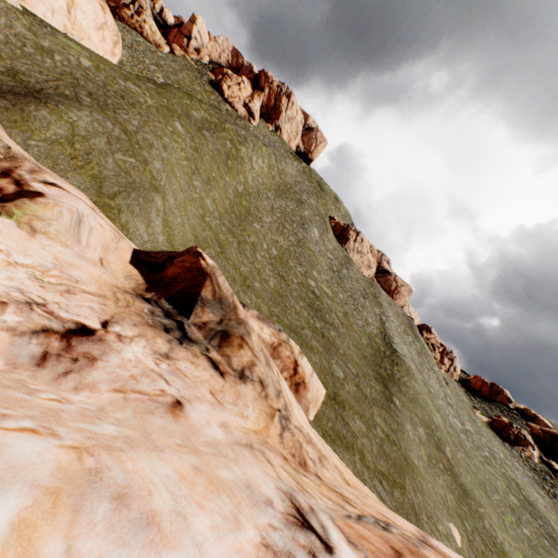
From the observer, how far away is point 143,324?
8008 millimetres

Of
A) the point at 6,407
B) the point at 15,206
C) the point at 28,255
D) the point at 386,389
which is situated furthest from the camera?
the point at 386,389

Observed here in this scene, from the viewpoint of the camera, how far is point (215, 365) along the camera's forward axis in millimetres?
8805

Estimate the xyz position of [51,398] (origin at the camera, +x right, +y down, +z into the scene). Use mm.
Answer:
(-3371, 1772, 4125)

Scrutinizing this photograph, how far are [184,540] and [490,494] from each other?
3254 cm

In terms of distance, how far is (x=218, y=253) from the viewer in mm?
20719

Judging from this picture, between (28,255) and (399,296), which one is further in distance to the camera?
(399,296)

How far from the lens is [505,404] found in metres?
54.0

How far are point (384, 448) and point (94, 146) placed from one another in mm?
22854

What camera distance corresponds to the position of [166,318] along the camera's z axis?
928cm

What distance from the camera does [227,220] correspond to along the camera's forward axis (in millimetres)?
25641

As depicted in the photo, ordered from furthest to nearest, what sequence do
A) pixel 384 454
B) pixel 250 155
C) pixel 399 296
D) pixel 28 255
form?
1. pixel 399 296
2. pixel 250 155
3. pixel 384 454
4. pixel 28 255

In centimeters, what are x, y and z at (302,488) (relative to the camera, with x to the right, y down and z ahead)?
(45, 410, 546)

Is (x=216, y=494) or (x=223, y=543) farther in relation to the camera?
(x=216, y=494)

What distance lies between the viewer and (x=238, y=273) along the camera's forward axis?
2136 centimetres

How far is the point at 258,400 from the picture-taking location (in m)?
8.62

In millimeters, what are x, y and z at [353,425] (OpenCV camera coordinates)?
(4421, 8661, 16547)

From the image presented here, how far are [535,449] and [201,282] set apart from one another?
58.6 metres

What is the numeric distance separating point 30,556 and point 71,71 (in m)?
24.1

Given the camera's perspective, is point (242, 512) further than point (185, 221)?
No

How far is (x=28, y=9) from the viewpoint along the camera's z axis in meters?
18.8

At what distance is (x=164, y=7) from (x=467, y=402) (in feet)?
346

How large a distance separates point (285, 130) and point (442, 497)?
7707 centimetres
